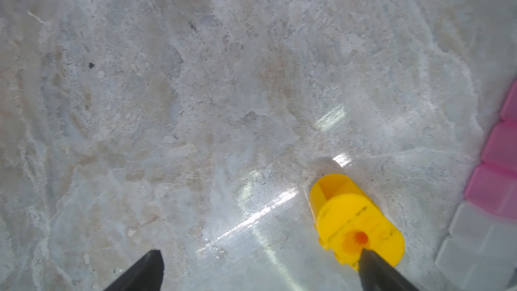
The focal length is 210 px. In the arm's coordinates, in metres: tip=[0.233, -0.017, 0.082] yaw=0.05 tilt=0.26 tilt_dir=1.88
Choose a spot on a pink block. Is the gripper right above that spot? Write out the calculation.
Pink block: pixel (493, 196)
Going straight down, the gripper lands at: (266, 190)
Error right in the image ≈ 0.152 m
Error up in the image ≈ 0.006 m, after correcting for the viewing angle (in raw pixels, the point is below the landing spot)
Image right, in the arm's axes = (cos(yaw), sin(yaw)) = (cos(0.05), sin(0.05)) = (0.999, 0.050)
Image up, in the arm's axes = (-sin(yaw), cos(yaw)) = (-0.050, 0.999)
Move = error right × image right + error up × image up = 0.152 × (0.999, 0.050) + 0.006 × (-0.050, 0.999) = (0.152, 0.014) m
Target = tip + move = (0.233, -0.017) + (0.152, 0.014) = (0.385, -0.003) m
Distance to move = √(0.152² + 0.014²) = 0.153 m
Lined up (within 0.02 m)? 0.153 ≥ 0.02, so no
